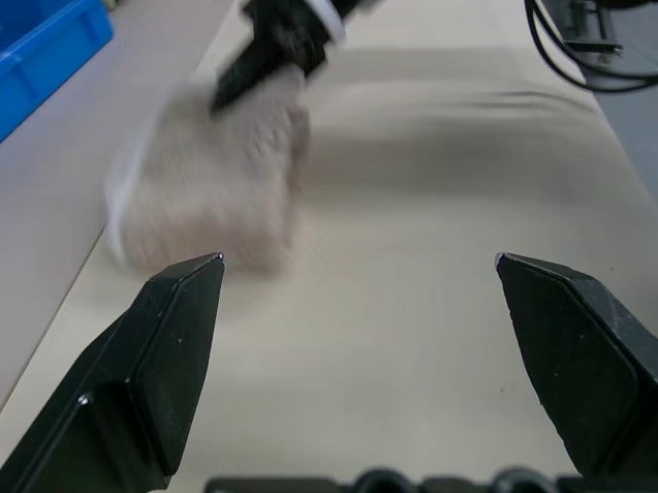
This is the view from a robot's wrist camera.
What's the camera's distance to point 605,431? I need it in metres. roughly 0.065 metres
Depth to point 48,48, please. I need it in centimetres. roughly 40.5 centimetres
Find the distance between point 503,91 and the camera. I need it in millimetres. roughly 341 millimetres
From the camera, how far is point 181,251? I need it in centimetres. roughly 23.2 centimetres
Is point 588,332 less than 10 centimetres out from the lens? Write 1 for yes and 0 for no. 1
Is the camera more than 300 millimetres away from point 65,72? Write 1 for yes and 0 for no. 1
